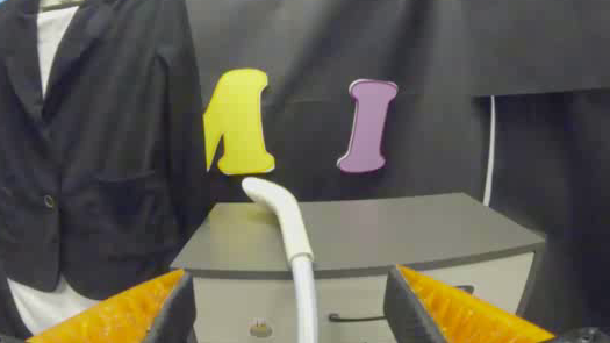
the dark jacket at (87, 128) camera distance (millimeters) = 511
